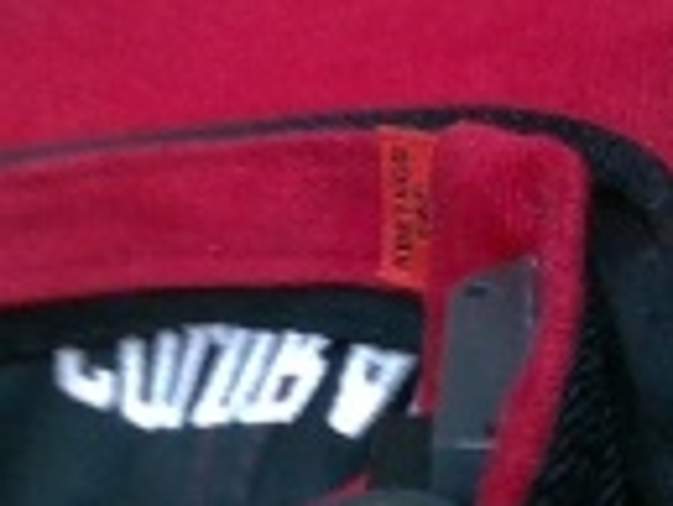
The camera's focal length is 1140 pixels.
Between pixel (378, 383) and pixel (127, 80), what's closest to the camera?
pixel (378, 383)

depth from camera for pixel (258, 59)
19.2 cm

How far does pixel (2, 414) sit from pixel (44, 346)?
1.1 cm

How far away does pixel (59, 127) sit from the point where this was shot?
19.4 cm

Give the depth of pixel (44, 346) relative to the camera.
17.3 cm

Work out how far pixel (2, 414) is from the camera's viewpoint.
17.2 cm

I'm wondering how far pixel (378, 383) is from pixel (258, 59).
6.7 cm

